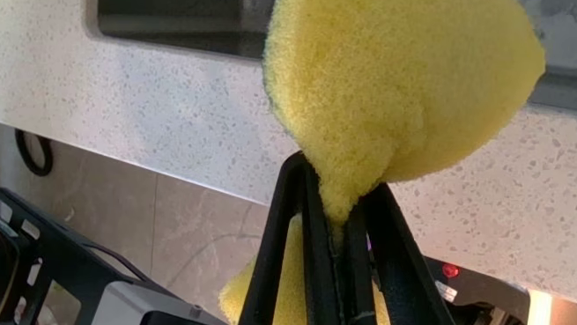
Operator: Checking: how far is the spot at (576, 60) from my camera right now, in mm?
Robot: 493 mm
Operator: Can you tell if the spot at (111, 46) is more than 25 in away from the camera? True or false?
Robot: false
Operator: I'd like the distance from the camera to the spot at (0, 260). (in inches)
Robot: 22.2 in
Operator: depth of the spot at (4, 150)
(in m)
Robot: 1.992 m
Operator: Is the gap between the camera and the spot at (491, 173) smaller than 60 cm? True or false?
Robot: true
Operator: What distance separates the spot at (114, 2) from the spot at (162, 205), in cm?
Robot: 119.9 cm
